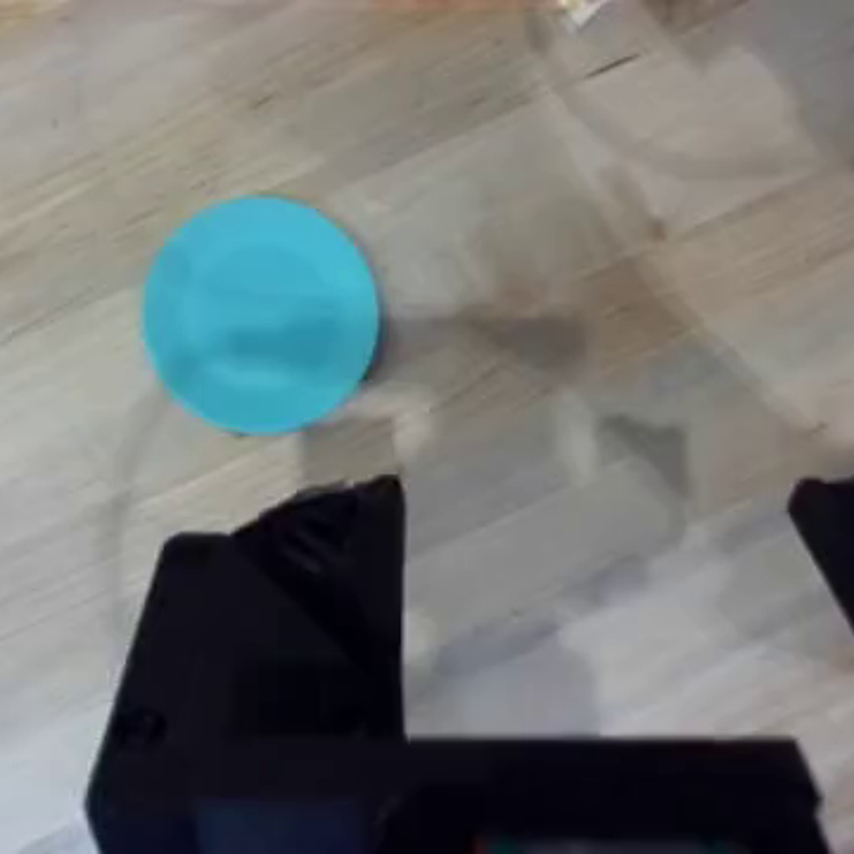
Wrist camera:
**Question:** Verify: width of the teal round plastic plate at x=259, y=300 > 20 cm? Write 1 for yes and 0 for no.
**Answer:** 0

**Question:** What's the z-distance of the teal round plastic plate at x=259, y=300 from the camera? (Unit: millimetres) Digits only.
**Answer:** 423

